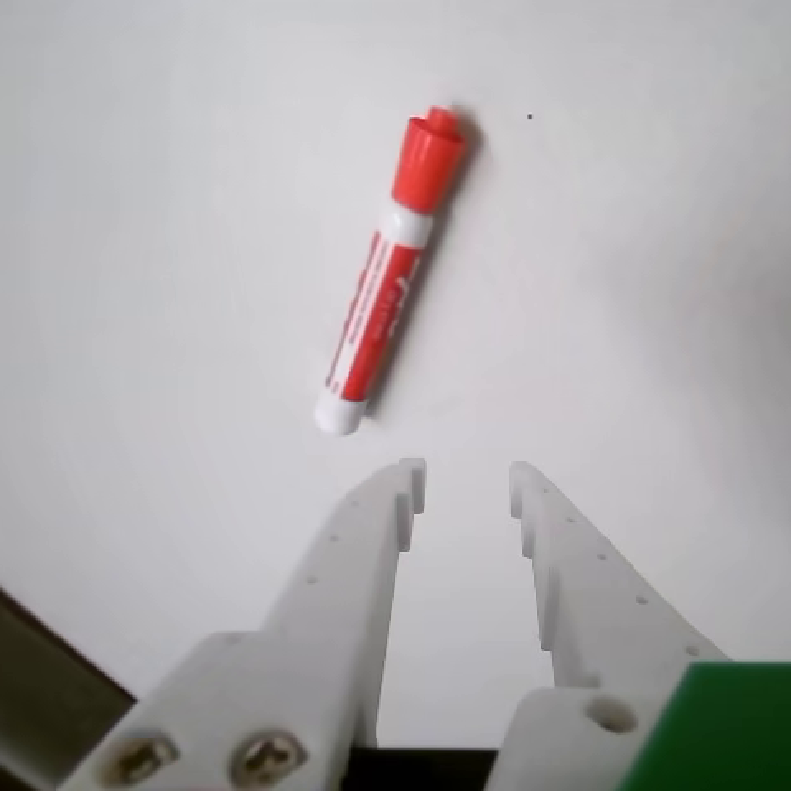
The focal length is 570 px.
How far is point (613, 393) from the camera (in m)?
0.212
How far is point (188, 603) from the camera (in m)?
0.349
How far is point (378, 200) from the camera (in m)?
0.196
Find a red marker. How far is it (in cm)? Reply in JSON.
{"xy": [432, 149], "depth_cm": 16.6}
